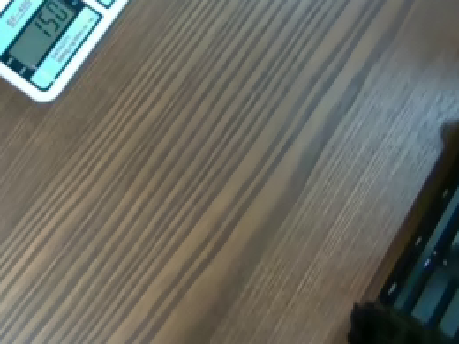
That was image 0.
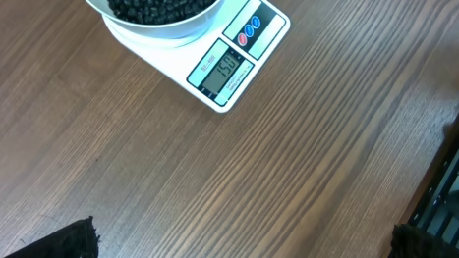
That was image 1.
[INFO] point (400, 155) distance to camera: 15.4 in.
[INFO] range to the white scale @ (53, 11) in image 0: 14.2 in.
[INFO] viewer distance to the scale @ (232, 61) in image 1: 15.2 in.
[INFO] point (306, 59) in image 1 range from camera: 16.1 in.
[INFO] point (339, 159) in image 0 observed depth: 17.2 in.
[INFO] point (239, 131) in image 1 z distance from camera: 15.4 in.
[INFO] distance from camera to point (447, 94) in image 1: 16.0 in.
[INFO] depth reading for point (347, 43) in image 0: 17.6 in.
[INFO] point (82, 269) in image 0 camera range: 14.6 in.
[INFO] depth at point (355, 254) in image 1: 14.6 in.
